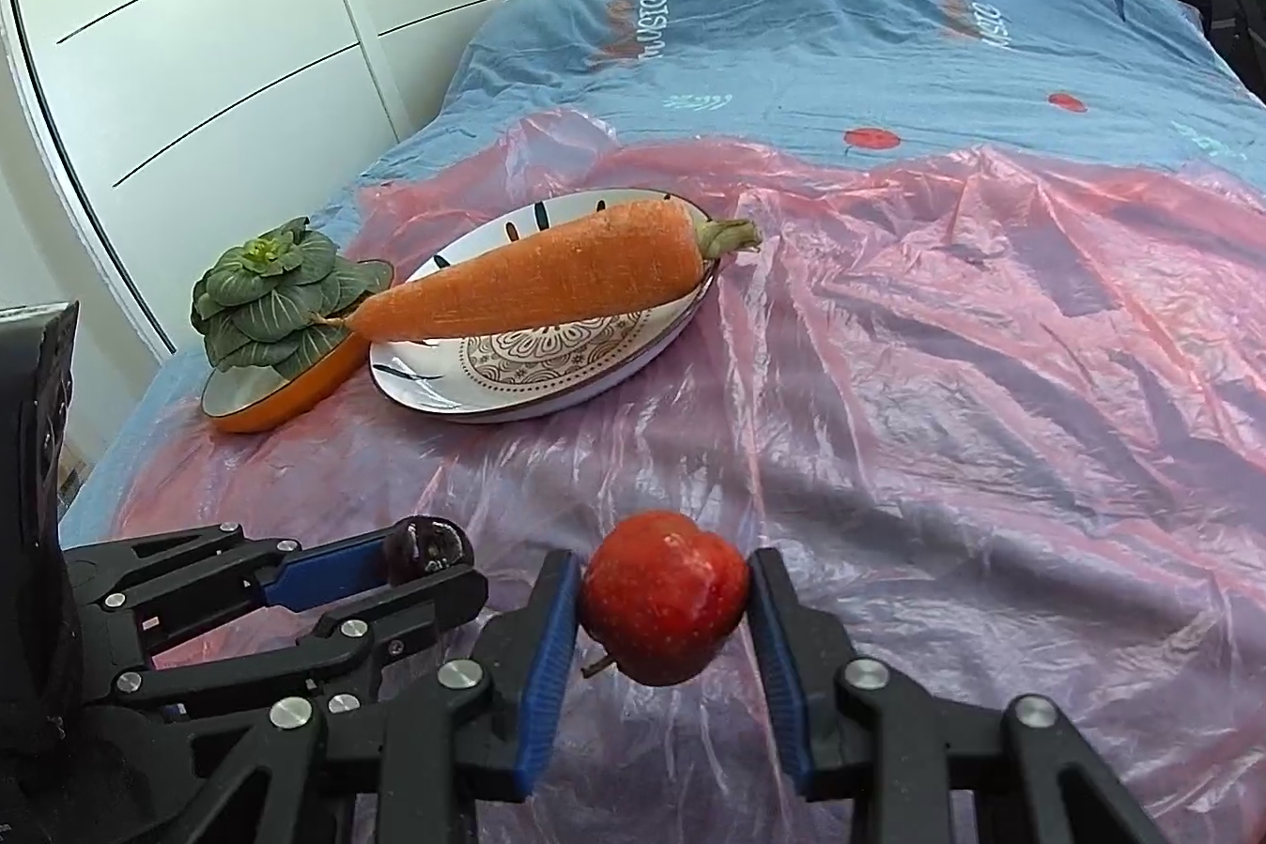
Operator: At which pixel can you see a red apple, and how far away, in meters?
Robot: (x=665, y=593), 0.102 metres
